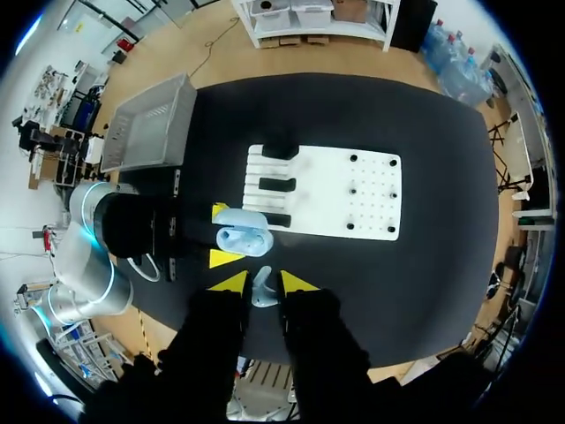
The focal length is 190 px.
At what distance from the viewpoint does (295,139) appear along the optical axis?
33.8 cm

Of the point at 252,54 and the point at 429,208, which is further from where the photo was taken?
the point at 252,54

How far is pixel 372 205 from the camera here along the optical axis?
0.294 meters

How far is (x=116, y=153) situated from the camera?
439 millimetres

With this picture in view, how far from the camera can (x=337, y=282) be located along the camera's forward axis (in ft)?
1.010

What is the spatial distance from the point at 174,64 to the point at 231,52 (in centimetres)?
77.0

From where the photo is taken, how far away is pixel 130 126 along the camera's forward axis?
1.530 feet

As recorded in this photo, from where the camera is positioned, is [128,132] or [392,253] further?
[128,132]

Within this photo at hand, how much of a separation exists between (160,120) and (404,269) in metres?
0.708

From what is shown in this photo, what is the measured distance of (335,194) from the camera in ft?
1.019

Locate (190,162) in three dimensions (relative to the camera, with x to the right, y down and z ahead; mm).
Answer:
(-185, -99, 393)

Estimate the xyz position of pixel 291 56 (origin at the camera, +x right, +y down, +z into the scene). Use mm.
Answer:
(165, -1188, 1131)

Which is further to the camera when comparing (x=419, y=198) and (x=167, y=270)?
(x=419, y=198)

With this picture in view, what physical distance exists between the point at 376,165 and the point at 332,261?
7.50 inches

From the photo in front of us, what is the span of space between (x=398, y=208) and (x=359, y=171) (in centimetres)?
10.0

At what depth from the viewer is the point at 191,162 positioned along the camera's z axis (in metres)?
0.392

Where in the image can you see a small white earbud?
(261,287)

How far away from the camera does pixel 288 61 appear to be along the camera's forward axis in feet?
3.735
